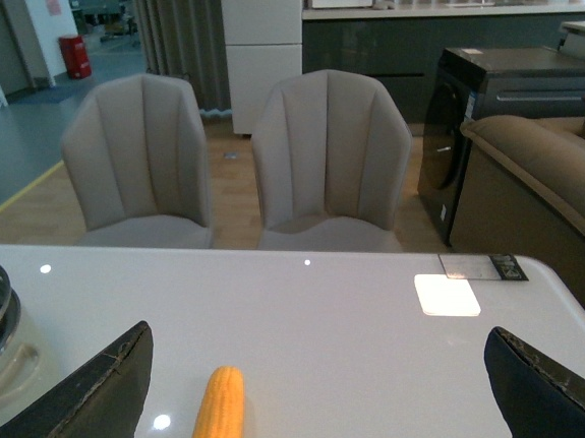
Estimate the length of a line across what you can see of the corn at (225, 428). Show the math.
True size ≈ 4.6 cm
Endpoints: (195, 425), (242, 430)
Size in pixels = √((242 − 195)² + (430 − 425)²) = 47 px
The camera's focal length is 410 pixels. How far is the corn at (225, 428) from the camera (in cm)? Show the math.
Distance from the camera = focal length × true size / size in pixels = 410 × 4.6 / 47 = 40.1 cm
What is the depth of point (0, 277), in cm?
45.2
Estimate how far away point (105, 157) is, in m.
1.229
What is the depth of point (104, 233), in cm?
131.9
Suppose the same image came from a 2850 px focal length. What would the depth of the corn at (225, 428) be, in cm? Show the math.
Distance from the camera = focal length × true size / size in pixels = 2850 × 4.6 / 47 = 278.9 cm
